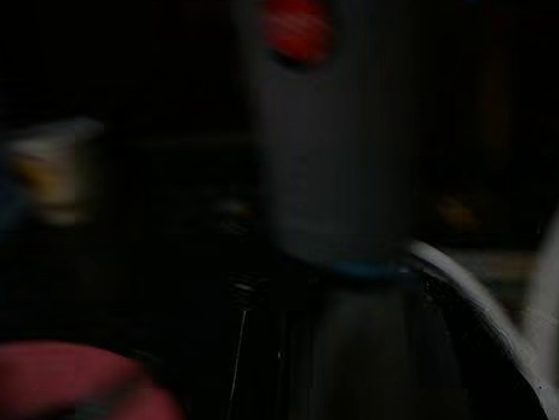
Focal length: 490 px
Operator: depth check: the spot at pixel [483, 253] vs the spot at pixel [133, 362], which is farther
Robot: The spot at pixel [483, 253]
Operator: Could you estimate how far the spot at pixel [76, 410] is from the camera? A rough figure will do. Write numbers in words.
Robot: Two hundred thirty-six millimetres
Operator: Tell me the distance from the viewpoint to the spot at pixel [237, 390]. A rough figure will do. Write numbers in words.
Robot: Sixty-six millimetres
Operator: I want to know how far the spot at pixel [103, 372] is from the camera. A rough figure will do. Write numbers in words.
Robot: Two hundred fifty millimetres
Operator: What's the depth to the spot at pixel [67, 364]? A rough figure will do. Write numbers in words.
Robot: Two hundred fifty-eight millimetres
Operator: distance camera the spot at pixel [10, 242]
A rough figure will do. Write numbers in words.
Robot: Four hundred forty-one millimetres
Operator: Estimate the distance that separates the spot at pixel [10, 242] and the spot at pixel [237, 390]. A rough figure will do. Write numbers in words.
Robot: Four hundred forty millimetres
